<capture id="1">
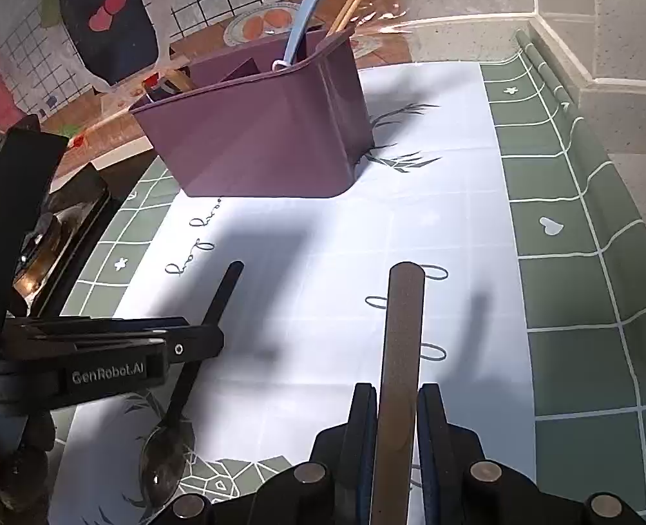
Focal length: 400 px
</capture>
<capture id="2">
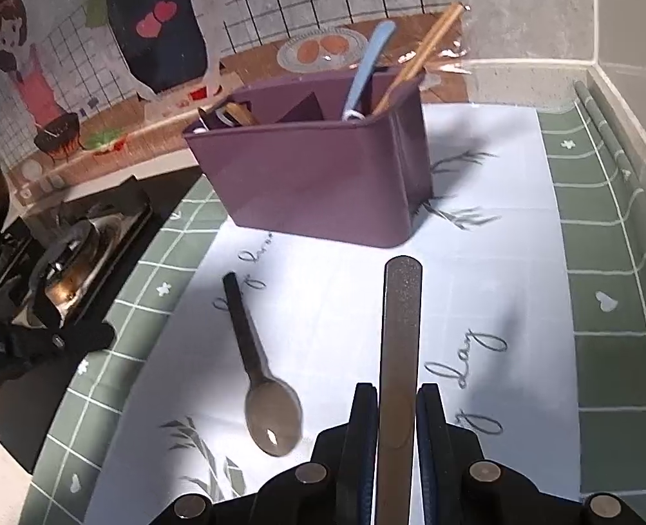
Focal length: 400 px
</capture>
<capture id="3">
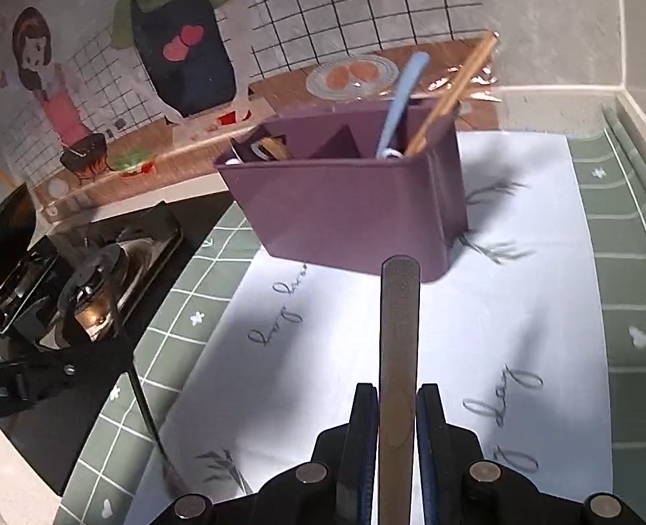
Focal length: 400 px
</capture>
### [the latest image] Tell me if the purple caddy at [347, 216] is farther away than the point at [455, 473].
Yes

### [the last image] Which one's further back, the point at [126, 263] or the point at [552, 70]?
point at [126, 263]

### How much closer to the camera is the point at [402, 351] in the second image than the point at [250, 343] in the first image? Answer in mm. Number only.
123

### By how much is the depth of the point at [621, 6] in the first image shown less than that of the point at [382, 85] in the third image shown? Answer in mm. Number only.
272

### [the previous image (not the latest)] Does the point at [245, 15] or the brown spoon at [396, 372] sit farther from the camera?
point at [245, 15]

